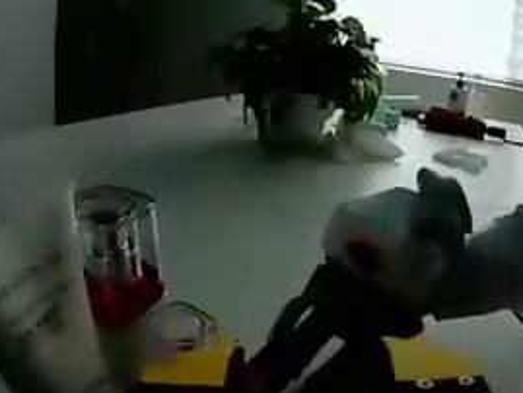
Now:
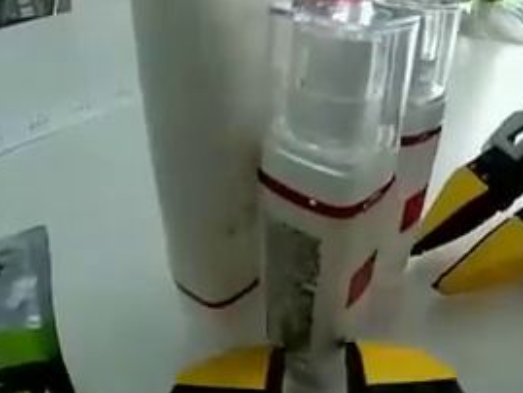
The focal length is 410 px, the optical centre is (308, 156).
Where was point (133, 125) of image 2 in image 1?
hidden
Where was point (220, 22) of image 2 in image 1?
[52, 388]
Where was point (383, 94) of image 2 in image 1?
out of view
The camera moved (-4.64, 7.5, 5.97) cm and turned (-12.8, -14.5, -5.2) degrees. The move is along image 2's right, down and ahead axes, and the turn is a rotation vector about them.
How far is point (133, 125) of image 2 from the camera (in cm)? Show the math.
In image 1: hidden, so can't triangulate
Depth by eye ≈ 29.1 cm
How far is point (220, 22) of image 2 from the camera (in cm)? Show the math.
In image 1: (52, 388)
Lens distortion: too large to triangulate
Depth by eye ≈ 8.1 cm
